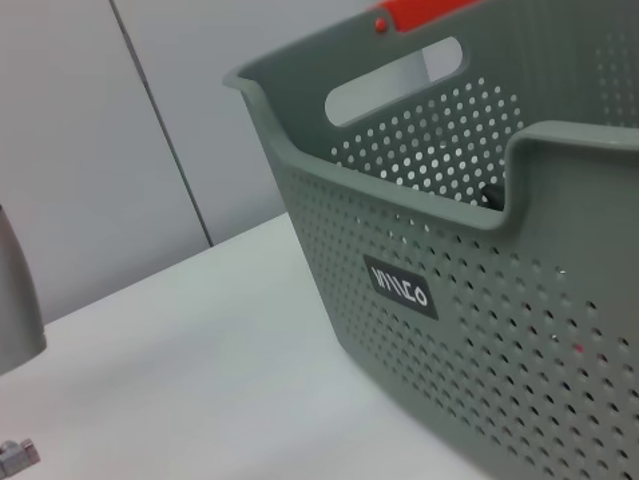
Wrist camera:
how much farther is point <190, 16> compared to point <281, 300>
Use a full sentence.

The front-to-back separation from point <281, 300> back to point <190, 16> is 118 millimeters.

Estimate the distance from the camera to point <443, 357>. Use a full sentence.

The z-distance from the camera to point <443, 357> is 363 millimeters.

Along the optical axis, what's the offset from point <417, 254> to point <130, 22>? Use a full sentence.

Along the viewing axis, point <130, 22> lies beyond point <417, 254> by 394 millimeters.

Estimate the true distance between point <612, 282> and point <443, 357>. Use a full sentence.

distance from point <612, 282> to point <443, 357> is roughly 131 millimeters

